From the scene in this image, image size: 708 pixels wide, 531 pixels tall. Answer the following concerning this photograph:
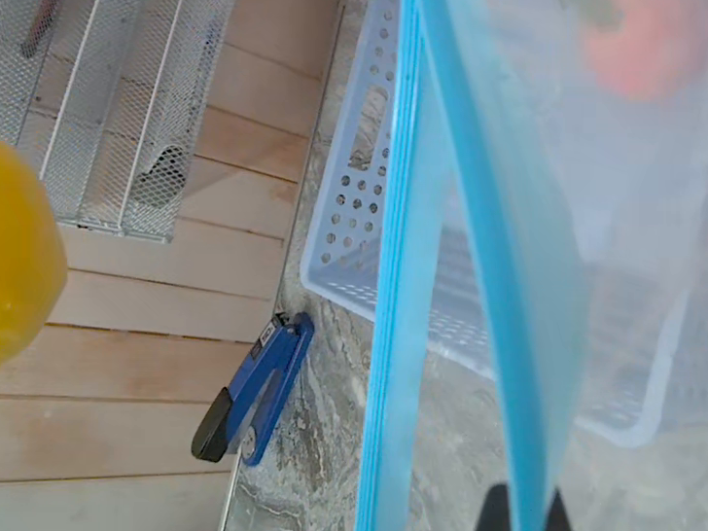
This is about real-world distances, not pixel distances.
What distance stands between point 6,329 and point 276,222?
62.6 centimetres

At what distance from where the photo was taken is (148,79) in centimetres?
71.6

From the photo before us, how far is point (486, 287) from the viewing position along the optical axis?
8.2 centimetres

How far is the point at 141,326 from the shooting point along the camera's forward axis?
2.610 ft

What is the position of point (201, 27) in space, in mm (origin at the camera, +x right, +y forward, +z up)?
(-147, 697, 228)

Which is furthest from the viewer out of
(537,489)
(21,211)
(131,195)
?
(131,195)

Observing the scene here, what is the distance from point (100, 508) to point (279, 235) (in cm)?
30.7

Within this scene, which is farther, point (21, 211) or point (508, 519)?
point (21, 211)

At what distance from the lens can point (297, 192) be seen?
85.0 centimetres

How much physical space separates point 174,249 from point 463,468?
1.435ft

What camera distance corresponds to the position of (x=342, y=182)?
554mm

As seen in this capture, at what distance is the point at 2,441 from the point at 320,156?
0.385m

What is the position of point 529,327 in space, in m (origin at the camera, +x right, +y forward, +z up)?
(0.022, 0.080, -0.007)

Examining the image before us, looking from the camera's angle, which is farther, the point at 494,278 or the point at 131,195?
the point at 131,195

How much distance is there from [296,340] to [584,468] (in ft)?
1.193

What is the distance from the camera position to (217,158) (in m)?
0.802

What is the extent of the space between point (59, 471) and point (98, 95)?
0.350m

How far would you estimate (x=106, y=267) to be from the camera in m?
0.770

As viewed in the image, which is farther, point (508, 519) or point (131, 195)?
point (131, 195)

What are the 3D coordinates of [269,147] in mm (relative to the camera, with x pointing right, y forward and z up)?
(-93, 828, 136)

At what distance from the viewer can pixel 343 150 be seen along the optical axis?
54.7 centimetres

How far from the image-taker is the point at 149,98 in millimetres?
718

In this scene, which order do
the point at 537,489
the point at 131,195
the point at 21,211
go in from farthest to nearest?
the point at 131,195
the point at 21,211
the point at 537,489
